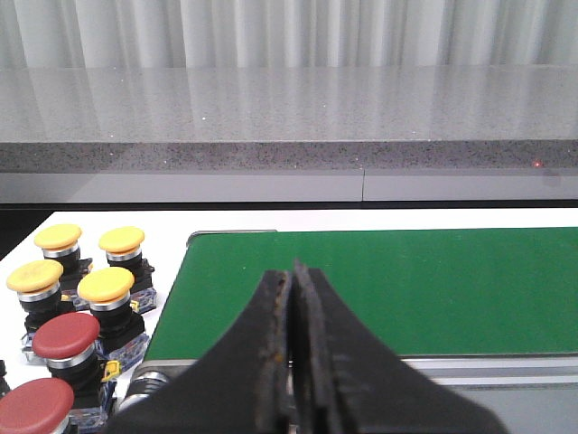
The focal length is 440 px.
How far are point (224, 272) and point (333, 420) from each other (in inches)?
11.16

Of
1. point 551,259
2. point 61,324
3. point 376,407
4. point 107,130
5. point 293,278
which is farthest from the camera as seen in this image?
point 107,130

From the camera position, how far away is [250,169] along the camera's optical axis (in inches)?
22.47

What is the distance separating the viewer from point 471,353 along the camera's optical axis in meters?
0.260

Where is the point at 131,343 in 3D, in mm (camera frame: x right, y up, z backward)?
(-123, -114, -347)

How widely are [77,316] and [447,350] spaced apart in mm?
233

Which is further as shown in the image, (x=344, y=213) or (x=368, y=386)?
(x=344, y=213)

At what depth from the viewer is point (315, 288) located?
0.106 meters

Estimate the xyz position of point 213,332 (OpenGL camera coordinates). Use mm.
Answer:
(-48, -86, -282)

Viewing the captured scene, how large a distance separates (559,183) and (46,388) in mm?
599

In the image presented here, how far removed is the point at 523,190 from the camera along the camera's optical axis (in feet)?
1.915

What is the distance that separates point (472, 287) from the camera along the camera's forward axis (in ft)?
1.042

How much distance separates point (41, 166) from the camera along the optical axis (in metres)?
0.578

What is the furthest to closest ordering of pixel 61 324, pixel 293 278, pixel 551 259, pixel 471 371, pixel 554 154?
pixel 554 154
pixel 551 259
pixel 61 324
pixel 471 371
pixel 293 278

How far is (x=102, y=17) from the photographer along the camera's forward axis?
0.977 meters

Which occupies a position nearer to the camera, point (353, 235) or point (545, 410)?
point (545, 410)

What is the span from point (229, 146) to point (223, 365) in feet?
1.627

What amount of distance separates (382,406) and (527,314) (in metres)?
0.273

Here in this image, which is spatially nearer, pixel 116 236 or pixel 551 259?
pixel 551 259

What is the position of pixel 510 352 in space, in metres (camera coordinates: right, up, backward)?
(0.128, -0.090, -0.259)

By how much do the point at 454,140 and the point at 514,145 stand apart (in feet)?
0.235

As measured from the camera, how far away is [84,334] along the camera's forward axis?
10.86 inches

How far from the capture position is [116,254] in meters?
0.375
